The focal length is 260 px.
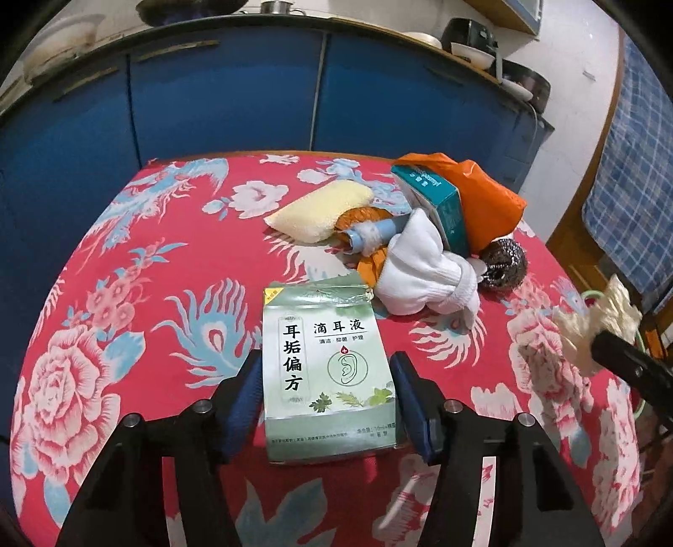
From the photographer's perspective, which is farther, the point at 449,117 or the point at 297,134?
the point at 449,117

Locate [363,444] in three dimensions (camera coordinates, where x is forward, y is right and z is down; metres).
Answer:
(0.087, 0.013, 0.061)

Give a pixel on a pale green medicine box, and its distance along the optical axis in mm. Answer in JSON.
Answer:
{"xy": [327, 370], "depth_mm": 107}

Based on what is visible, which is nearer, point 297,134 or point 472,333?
point 472,333

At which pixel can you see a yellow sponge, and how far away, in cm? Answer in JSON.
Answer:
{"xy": [319, 213], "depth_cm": 19.0}

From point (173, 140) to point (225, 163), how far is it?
228 mm

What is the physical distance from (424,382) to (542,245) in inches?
12.71

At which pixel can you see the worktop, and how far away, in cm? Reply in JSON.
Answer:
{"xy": [126, 295], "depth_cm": 14.5}

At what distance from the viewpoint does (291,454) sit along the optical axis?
84 mm

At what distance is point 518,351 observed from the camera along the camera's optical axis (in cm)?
15.1

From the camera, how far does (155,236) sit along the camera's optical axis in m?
0.188

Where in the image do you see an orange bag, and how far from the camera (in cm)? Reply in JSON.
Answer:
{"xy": [483, 198], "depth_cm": 12.4}

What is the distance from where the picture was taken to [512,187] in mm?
1033

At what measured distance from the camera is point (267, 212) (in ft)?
0.728

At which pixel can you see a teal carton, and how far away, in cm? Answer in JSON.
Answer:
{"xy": [437, 198], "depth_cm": 13.5}

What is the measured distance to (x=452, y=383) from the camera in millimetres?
134

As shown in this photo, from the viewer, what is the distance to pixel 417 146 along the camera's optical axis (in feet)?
2.112

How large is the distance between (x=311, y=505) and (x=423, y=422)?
0.223ft

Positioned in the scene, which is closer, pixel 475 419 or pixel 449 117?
pixel 475 419

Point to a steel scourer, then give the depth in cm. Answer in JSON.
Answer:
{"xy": [502, 263], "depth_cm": 16.3}

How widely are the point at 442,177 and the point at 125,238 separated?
26.4cm

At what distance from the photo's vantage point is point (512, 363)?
0.471 feet

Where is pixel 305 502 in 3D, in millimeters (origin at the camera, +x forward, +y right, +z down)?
(87, -12, 96)
